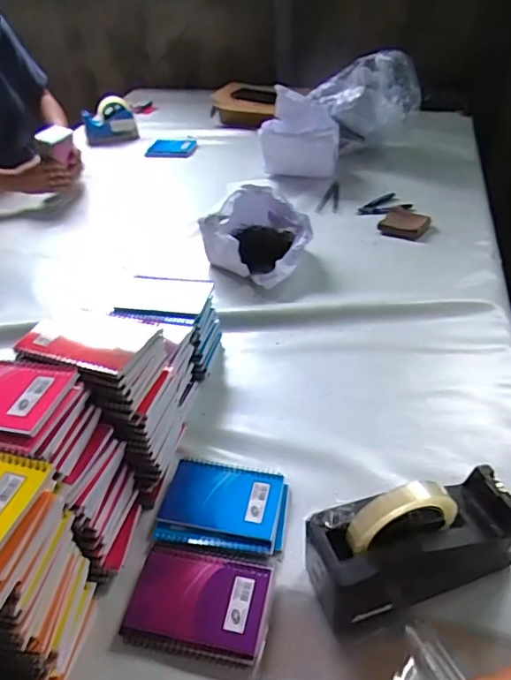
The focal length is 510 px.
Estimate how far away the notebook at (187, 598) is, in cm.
50.0
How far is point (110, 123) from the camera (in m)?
1.50
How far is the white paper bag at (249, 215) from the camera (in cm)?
95.7
